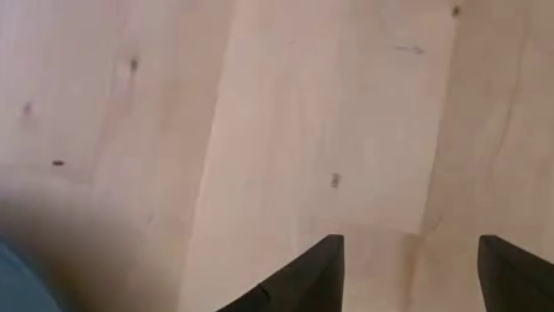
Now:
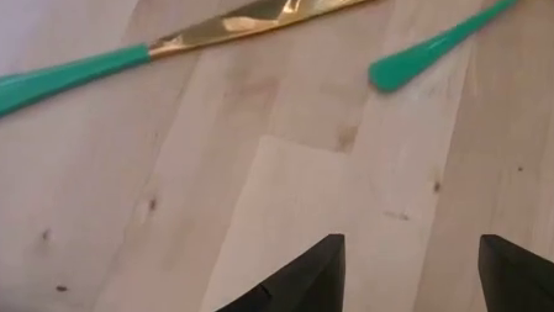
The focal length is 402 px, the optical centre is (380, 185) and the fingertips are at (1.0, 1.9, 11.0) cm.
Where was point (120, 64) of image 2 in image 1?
out of view
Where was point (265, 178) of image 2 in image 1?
[254, 21]
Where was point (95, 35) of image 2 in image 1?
out of view
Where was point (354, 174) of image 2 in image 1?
[357, 6]
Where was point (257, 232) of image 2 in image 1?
[252, 86]
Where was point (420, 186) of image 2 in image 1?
[436, 13]
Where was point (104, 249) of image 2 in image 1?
[91, 119]
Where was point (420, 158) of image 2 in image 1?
out of view
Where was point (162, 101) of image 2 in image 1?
out of view
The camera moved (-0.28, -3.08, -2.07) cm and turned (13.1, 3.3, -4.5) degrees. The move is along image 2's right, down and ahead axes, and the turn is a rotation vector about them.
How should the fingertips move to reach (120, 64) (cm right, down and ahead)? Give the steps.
Match in image 1: out of view, so can't triangulate
Estimated depth: about 21.0 cm
Right of the camera: about -13.8 cm
Down from the camera: about -6.4 cm
From the fingertips = (right, down, depth) - fingertips = (-13.8, -6.4, 21.0) - (1.0, 1.9, 11.0) = (-14.8, -8.3, 10.0) cm
Between the fingers? no
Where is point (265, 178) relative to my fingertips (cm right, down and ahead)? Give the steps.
Match in image 1: (254, 21)
Lens distortion: small
Without the rotation = (254, 21) rotated by (-13.1, -3.3, 4.5) degrees = (247, 109)
Parallax in y = 109 - 178 = -69 px
Pixels from centre = 109 - 185 = -76 px
Depth = (focal length * move down - pixels from centre * move ahead) / parallax = (402 * (-3.08) - (-76) * (-2.07)) / (-69) = (-1238.16 - 157.32) / (-69) = -1395.48 / (-69) = 20.2 cm
Right of the camera = (x - centre x) * depth / focal length = (265 - 380) * 20.2 / 402 = -5.8 cm
Down from the camera = (y - centre y) * depth / focal length = (178 - 185) * 20.2 / 402 = -0.4 cm
From the fingertips = (right, down, depth) - fingertips = (-5.8, -0.4, 20.2) - (1.0, 1.9, 11.0) = (-6.8, -2.3, 9.2) cm
Between the fingers? no
